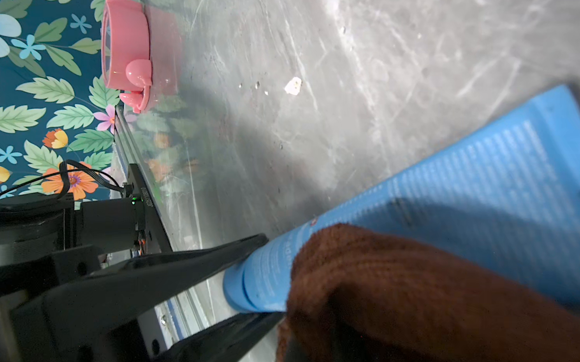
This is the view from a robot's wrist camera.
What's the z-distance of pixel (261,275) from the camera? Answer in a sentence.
Pixel (261,275) lies at roughly 135 millimeters from the camera.
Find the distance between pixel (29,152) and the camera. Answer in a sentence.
The z-distance from the camera to pixel (29,152) is 603 millimeters.
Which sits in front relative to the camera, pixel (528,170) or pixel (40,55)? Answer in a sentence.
Of the two, pixel (528,170) and pixel (40,55), the one nearest the camera is pixel (528,170).
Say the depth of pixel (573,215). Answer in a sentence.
Pixel (573,215) is at a depth of 57 millimeters.
